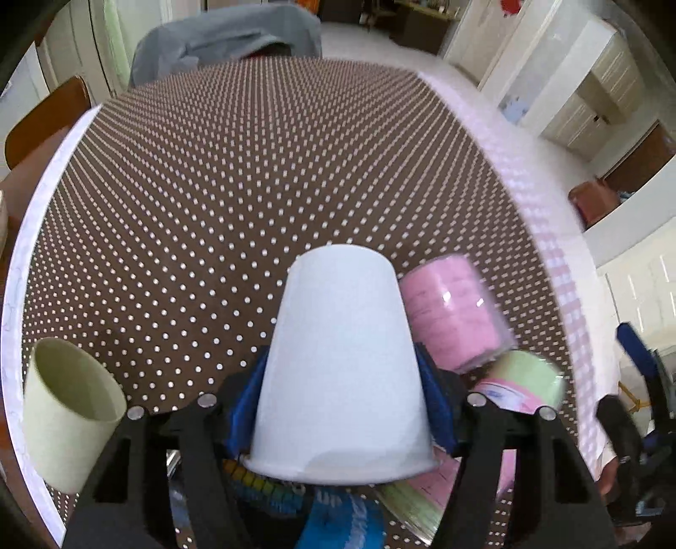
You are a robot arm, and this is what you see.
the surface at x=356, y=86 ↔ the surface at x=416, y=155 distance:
164mm.
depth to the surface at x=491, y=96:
1955mm.
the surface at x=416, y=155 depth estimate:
256mm.
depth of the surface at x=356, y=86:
300mm.
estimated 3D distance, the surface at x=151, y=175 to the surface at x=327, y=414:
270mm.
